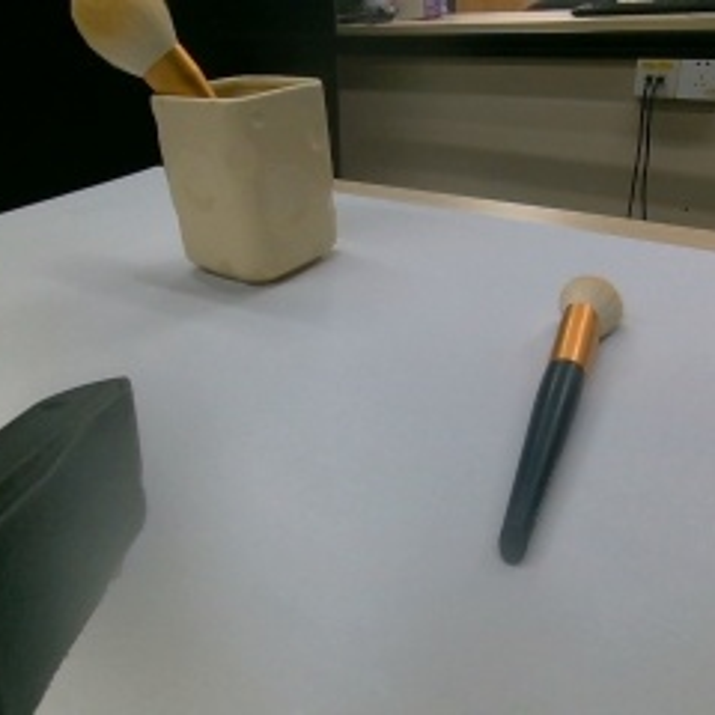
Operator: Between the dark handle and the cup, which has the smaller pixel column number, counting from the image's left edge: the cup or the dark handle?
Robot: The cup
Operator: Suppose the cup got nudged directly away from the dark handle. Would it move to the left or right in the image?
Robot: Left
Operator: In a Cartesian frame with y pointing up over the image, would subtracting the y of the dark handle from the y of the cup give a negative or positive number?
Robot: Positive
